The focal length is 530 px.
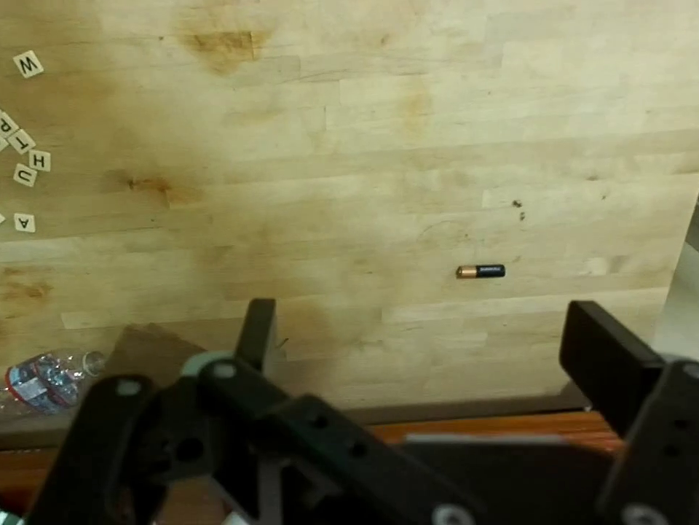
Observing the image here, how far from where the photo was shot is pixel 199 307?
0.599 m

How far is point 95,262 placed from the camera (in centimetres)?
55.9

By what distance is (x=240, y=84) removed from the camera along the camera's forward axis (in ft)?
1.582

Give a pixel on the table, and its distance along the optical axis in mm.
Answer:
(320, 241), 571 mm

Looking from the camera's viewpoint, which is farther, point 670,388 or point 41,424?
point 41,424

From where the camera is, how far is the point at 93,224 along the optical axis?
0.537m

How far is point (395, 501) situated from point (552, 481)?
0.031m

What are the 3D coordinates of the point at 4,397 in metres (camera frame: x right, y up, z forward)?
(-0.428, -0.166, 0.637)

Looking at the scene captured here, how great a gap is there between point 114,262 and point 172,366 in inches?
6.04

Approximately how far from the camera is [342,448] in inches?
3.32

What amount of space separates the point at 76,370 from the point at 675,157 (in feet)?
2.292

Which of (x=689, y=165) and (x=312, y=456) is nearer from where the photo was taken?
(x=312, y=456)

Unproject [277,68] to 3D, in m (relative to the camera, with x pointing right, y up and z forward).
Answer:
(-0.065, 0.175, 0.478)

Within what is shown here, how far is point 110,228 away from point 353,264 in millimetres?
259

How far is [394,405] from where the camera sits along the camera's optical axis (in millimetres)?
704

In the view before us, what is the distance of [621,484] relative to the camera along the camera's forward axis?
7.6 cm

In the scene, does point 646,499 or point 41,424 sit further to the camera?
point 41,424

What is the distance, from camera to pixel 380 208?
0.558 m
